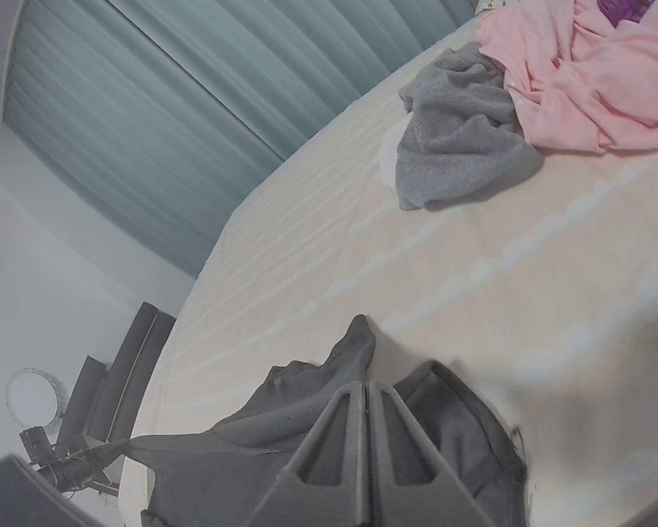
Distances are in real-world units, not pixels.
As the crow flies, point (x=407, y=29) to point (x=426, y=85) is 1208 mm.
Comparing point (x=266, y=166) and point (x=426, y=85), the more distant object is point (x=266, y=166).
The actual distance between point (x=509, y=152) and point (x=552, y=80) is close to 76 mm.
